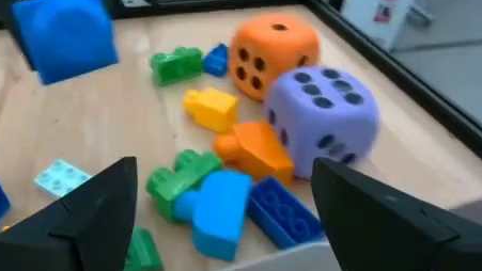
Seen from the camera, is the motion right or left when the hand shifts sideways from where the green block @ (176, 66) is to where the orange die @ (274, 45) is? right
In image pixels, stepping by dx = x of the blue block @ (62, 18) minus x of the green block @ (176, 66) moves you which way, left or right? left
Moving your eyes upward from the bottom of the picture, which do you hit first: the blue block @ (62, 18) or the orange block @ (248, 147)? the orange block
If a function returns true when its first argument is farther from the camera, does `check(the orange die @ (274, 45), the blue block @ (62, 18))` return true? yes
Would the blue block @ (62, 18) need a longer hook than the green block @ (176, 66) to pull it in to the camera? no
If only the blue block @ (62, 18) can be moved, which way, left or right, should it go in the camera image to line up with the gripper? right
